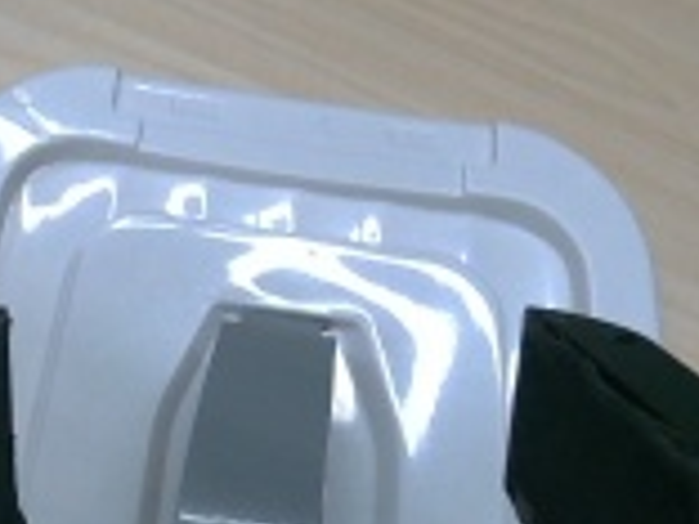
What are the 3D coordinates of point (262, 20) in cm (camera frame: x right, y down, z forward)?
(-2.4, -6.4, 26.1)

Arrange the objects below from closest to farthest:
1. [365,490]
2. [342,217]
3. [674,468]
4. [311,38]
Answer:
[674,468] → [365,490] → [342,217] → [311,38]

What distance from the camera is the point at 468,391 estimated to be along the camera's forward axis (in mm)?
227

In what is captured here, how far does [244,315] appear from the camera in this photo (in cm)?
22.1

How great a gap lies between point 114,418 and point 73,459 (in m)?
0.01

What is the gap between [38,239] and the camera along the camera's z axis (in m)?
0.22

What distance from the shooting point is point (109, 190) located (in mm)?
227

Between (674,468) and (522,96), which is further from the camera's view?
(522,96)

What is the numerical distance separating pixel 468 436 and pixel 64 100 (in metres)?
0.12

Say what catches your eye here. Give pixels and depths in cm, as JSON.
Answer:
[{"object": "white lid", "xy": [284, 517], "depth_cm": 16.0}]

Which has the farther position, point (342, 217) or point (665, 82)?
point (665, 82)

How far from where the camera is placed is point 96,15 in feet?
0.82

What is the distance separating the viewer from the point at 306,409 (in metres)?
0.18

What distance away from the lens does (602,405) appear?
0.290ft

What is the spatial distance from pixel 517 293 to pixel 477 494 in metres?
0.05

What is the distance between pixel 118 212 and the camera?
0.741ft

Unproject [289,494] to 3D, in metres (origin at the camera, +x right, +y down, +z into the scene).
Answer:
(-0.010, 0.039, 0.163)

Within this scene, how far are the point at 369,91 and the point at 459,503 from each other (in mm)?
107
